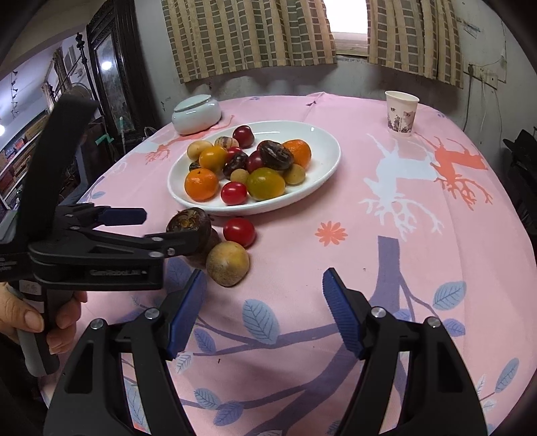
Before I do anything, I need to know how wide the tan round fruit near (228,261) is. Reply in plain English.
The tan round fruit near (228,261) is roughly 0.039 m across.
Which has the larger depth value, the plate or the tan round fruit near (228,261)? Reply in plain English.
Comparing the plate with the tan round fruit near (228,261), the object at greater depth is the plate.
